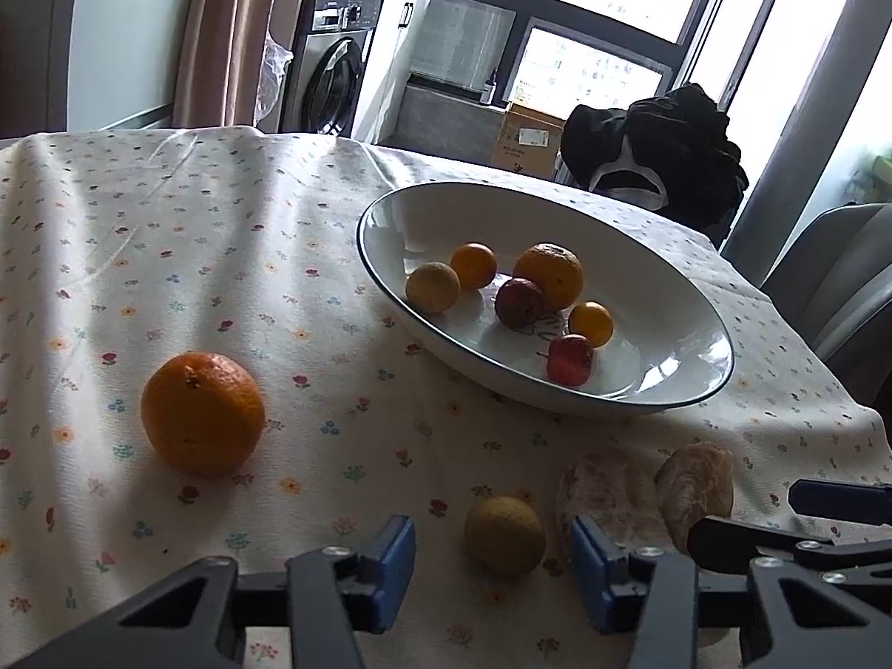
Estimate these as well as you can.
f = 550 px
Q1. Identify the smaller object in real life: the small yellow-green fruit at (505, 534) or the large orange at (203, 412).
[1] the small yellow-green fruit [2] the large orange
A1. [1] the small yellow-green fruit

Q2. Is the small yellow-green fruit at (505, 534) farther from or closer to the camera than the bowl at (679, 316)? State which.
[1] closer [2] farther
A2. [1] closer

Q3. Hey, can you tell me whether the large orange at (203, 412) is closer to the camera or farther from it than the bowl at (679, 316)?
[1] closer [2] farther
A3. [1] closer

Q4. hey, quick one: which side does the large orange at (203, 412) need to scoot toward to be centred horizontally in the picture?
[1] left [2] right
A4. [2] right

Q5. Tell me whether the large orange at (203, 412) is left or right of the small yellow-green fruit at (505, 534) in the image.
[1] right [2] left
A5. [2] left

Q6. State whether the small yellow-green fruit at (505, 534) lies to the right or left of the bowl at (679, 316) as seen in the image.
[1] left [2] right
A6. [1] left

Q7. Given the small yellow-green fruit at (505, 534), is the cloth at (131, 258) left or right of it in the image?
[1] right [2] left
A7. [2] left

